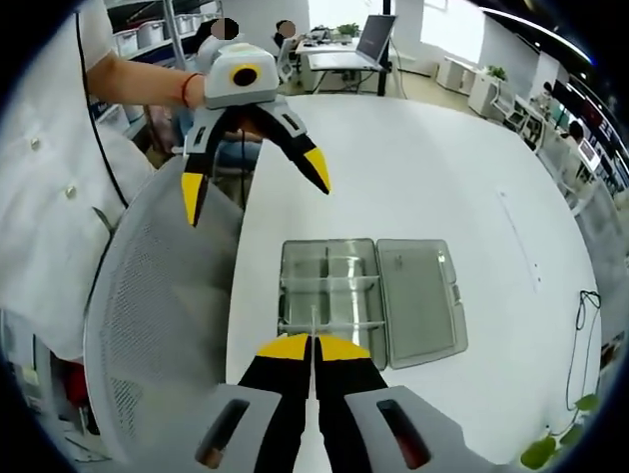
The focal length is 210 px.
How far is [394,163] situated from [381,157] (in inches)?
1.22

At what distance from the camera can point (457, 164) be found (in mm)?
410

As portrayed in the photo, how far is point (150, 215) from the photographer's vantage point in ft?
0.675

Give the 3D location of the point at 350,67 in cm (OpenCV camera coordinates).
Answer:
(12.9, -59.8, 56.4)

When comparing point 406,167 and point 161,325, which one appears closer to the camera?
point 161,325

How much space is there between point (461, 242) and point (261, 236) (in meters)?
0.335

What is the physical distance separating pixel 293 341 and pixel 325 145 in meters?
0.430

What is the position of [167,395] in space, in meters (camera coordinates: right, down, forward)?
(-0.166, 0.177, 0.141)

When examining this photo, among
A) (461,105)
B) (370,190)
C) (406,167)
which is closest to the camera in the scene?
(370,190)

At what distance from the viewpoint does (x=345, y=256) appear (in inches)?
11.33

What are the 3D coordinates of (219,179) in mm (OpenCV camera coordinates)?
(-496, -299, 997)

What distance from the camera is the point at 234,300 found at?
0.267 metres

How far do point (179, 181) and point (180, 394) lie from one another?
0.897ft

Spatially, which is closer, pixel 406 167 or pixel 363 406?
pixel 363 406

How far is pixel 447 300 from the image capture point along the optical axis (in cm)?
23.0

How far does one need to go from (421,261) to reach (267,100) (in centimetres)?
27.6

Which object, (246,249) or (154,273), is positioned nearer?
(154,273)

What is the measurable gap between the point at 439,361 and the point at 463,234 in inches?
8.63

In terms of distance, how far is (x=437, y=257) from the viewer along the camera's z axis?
0.260 metres

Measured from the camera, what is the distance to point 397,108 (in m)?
0.562

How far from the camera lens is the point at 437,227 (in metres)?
0.316

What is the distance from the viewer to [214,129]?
0.175 metres

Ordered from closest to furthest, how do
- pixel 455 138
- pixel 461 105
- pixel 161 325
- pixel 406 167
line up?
1. pixel 161 325
2. pixel 406 167
3. pixel 455 138
4. pixel 461 105
